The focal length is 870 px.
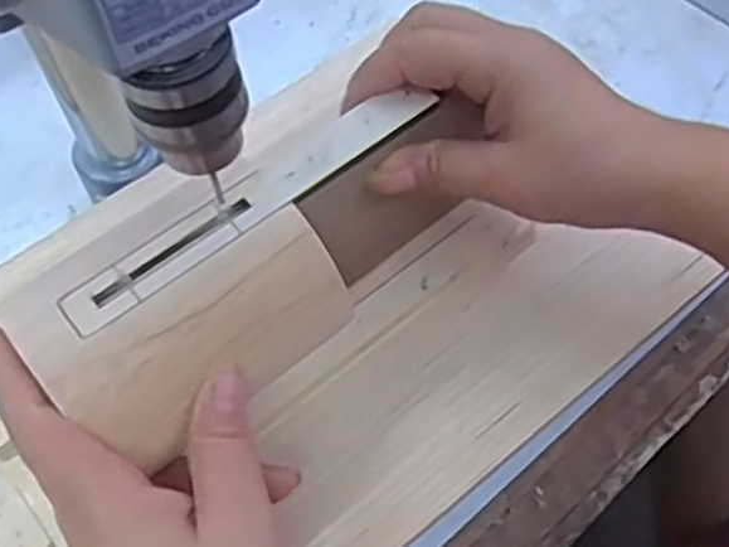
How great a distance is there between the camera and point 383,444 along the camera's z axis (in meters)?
0.343

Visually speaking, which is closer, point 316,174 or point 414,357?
point 316,174

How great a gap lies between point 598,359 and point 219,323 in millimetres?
160

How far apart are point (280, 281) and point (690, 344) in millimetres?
218

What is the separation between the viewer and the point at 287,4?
1.701ft

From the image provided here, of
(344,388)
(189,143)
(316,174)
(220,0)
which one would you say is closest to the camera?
(220,0)

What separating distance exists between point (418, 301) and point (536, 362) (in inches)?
2.14

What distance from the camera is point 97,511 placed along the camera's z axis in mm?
262

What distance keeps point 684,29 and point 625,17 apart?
3.4 centimetres

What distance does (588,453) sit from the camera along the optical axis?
1.272 ft

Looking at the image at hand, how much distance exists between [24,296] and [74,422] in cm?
4.8

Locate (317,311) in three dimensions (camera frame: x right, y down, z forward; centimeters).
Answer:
(-1.6, 1.3, 30.7)

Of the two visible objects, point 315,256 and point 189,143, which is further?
point 315,256

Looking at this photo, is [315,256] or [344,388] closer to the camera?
[315,256]

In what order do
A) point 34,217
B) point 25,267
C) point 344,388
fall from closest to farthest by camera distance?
point 344,388, point 25,267, point 34,217

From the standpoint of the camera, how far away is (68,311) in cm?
28.2

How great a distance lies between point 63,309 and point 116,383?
0.030m

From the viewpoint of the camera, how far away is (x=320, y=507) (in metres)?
0.328

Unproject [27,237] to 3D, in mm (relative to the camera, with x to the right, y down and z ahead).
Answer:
(-170, -18, 444)

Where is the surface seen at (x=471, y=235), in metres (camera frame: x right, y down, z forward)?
(0.046, -0.016, 0.374)

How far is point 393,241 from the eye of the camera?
0.384m

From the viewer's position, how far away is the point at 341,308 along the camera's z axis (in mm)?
313

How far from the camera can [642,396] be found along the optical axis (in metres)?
0.398
